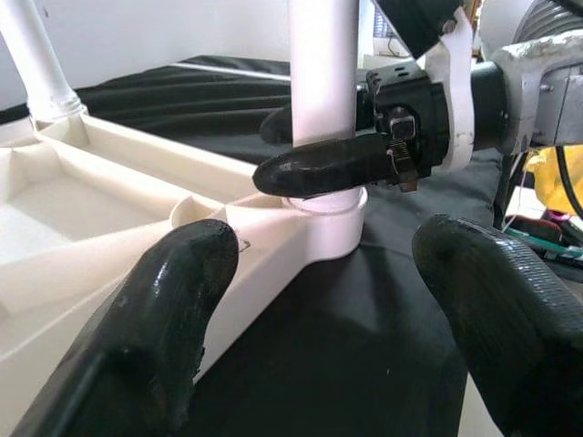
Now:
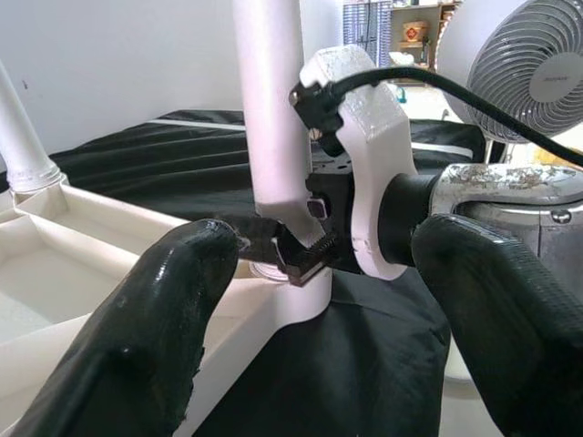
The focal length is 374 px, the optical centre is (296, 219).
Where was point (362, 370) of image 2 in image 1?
[389, 312]
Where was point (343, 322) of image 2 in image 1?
[371, 265]
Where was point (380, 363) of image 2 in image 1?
[408, 306]
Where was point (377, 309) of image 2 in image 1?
[406, 254]
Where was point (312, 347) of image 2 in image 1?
[338, 286]
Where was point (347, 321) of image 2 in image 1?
[374, 264]
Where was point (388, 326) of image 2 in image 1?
[417, 271]
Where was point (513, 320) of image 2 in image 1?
on the gripper
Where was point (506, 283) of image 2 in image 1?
on the gripper
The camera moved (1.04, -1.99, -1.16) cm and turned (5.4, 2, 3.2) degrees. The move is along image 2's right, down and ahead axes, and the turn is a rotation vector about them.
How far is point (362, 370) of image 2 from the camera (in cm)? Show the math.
Match in image 1: (389, 312)
Lens distortion: small
Corrected for the turn = (389, 312) rotated by (-5.4, -2, -3.2) degrees = (384, 344)
Shift in y = 344 - 370 = -26 px
Pixels from centre = 344 - 219 = 125 px
Depth = (focal length · move down - pixels from centre · move ahead) / shift = (374 · (-1.99) - 125 · (-1.16)) / (-26) = (-744.26 - (-145)) / (-26) = -599.26 / (-26) = 23.0 cm
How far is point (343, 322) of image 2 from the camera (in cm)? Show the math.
Match in image 1: (371, 265)
Lens distortion: small
Corrected for the turn = (371, 265) rotated by (-5.4, -2, -3.2) degrees = (362, 297)
Shift in y = 297 - 322 = -25 px
Pixels from centre = 297 - 219 = 78 px
Depth = (focal length · move down - pixels from centre · move ahead) / shift = (374 · (-1.99) - 78 · (-1.16)) / (-25) = (-744.26 - (-90.48)) / (-25) = -653.78 / (-25) = 26.2 cm
